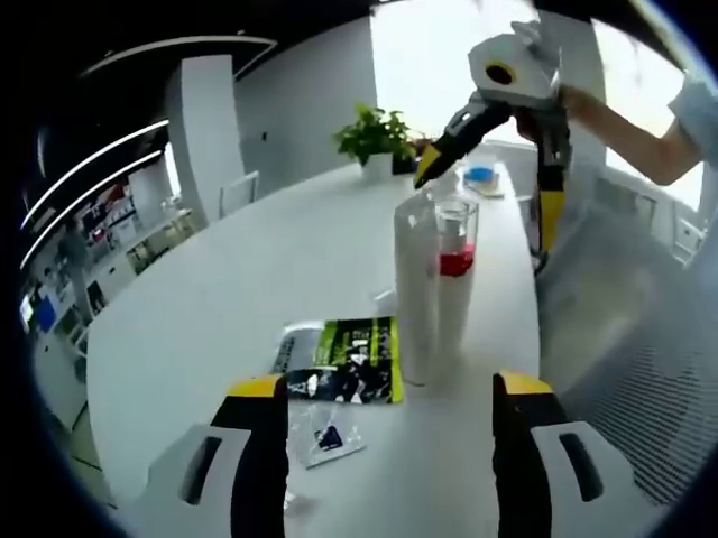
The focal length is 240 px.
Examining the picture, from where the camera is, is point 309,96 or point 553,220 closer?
point 553,220

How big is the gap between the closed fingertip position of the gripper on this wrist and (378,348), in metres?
0.143

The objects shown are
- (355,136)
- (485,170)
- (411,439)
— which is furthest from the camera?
(355,136)

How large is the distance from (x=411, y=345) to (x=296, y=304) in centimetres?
24.0

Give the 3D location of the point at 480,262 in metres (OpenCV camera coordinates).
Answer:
(0.174, -0.023, 0.392)

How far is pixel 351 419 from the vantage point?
194mm

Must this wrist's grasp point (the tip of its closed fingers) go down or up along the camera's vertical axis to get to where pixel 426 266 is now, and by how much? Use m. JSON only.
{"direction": "up", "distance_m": 0.056}

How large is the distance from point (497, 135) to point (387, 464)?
2402 millimetres

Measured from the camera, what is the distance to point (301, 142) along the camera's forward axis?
2.369 m

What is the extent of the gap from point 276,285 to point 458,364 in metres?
0.325

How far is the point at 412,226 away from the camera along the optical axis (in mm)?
105

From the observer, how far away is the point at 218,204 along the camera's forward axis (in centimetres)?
207.4

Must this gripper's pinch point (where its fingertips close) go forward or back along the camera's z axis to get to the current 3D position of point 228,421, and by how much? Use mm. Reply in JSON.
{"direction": "back", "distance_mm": 63}

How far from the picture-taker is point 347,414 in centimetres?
19.9

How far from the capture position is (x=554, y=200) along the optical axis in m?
0.140

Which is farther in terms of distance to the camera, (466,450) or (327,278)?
(327,278)

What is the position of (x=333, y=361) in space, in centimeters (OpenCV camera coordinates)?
(-5.4, 9.6, 25.1)

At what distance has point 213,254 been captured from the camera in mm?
558

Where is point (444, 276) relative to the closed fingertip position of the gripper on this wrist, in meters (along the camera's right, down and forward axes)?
(0.049, -0.050, 0.048)

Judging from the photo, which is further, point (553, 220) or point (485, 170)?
point (485, 170)

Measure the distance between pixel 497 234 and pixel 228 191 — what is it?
114.7 centimetres

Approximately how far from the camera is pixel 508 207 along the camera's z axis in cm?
62.8

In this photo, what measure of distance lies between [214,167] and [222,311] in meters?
2.477

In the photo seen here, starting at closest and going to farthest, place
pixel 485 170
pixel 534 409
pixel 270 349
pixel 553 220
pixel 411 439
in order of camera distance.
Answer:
pixel 534 409
pixel 553 220
pixel 411 439
pixel 270 349
pixel 485 170

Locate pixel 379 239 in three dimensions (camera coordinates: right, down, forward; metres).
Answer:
(-0.004, -0.078, 0.504)

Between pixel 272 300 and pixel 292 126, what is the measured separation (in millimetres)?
2767

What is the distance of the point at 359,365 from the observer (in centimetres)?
24.5
